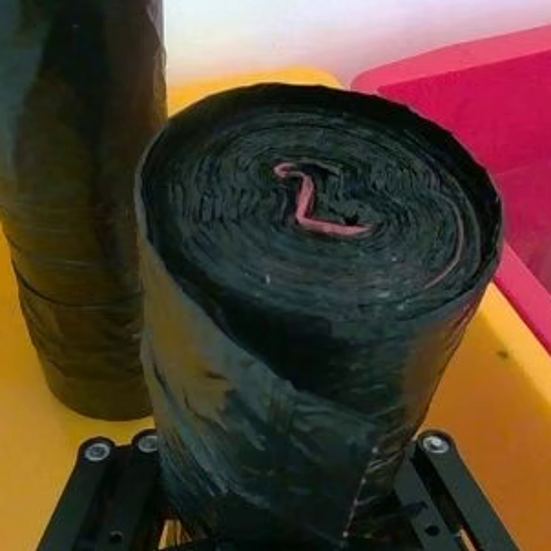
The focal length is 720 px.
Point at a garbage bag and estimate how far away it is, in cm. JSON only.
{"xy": [320, 227], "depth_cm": 9.4}
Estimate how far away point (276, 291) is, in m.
0.086
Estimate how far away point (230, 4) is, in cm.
25.5
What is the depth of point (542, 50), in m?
0.277
